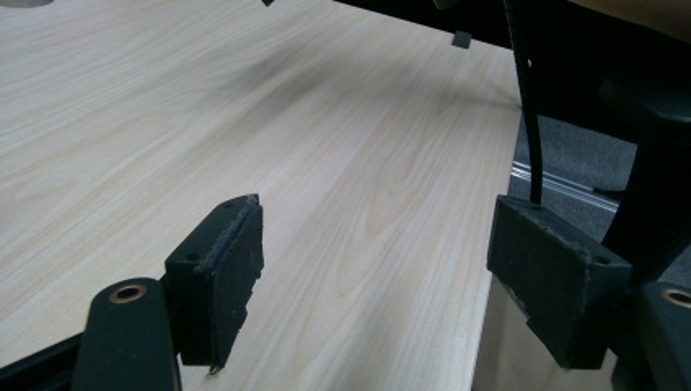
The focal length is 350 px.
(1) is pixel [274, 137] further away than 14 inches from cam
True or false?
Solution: false
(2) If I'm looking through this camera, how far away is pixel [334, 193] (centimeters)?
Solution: Maybe 22.4 centimeters.
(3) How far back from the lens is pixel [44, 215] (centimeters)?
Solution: Around 18.7 centimeters.
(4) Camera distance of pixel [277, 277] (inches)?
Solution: Looks like 7.0 inches.
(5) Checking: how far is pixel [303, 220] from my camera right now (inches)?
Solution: 8.1 inches, roughly.
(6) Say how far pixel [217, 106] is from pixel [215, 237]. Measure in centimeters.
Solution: ~22.4 centimeters
